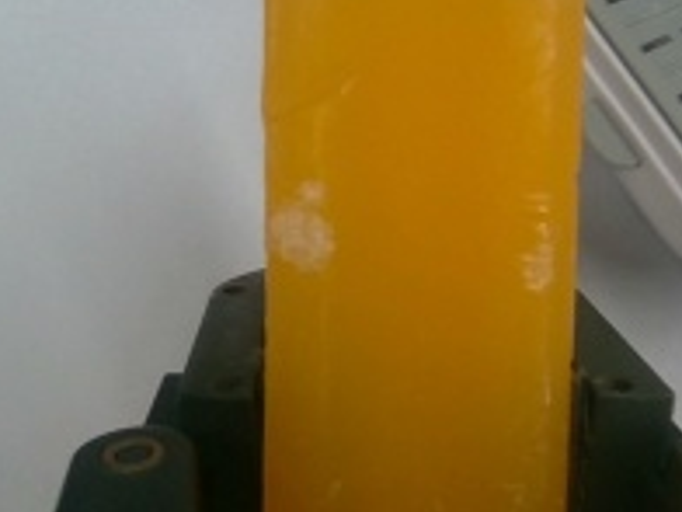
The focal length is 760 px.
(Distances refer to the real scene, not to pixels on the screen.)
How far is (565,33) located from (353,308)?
0.033 meters

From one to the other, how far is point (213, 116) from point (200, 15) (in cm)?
3.4

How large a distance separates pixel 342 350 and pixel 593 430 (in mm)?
27

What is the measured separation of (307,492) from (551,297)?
1.21 inches

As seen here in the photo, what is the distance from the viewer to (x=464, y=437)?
0.074 m

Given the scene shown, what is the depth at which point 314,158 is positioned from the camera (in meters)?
0.073

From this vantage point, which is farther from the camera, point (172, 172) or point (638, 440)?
point (172, 172)

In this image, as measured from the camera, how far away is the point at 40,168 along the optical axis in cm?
22.0

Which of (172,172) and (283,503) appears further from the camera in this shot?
(172,172)

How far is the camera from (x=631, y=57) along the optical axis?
18.3 cm

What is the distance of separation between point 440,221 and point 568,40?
2.1 centimetres

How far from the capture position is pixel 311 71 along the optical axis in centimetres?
7.3

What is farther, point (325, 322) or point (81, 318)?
point (81, 318)

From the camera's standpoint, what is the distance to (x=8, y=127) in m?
0.222

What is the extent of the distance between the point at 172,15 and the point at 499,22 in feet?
0.609

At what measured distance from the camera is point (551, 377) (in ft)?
0.244

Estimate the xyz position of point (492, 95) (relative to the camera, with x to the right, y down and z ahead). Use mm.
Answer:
(14, -15, 72)

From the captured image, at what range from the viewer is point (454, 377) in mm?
73

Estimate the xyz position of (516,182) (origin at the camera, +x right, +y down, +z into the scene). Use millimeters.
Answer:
(17, -7, 73)

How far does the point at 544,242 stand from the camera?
73 millimetres

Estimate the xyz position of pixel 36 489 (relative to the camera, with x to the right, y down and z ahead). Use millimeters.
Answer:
(-81, 62, 197)
